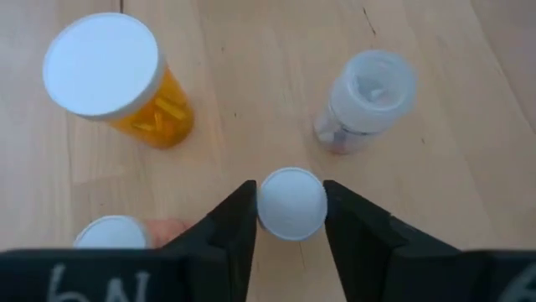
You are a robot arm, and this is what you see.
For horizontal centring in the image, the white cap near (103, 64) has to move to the right.
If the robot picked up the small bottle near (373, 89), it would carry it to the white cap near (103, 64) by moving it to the left in the frame.
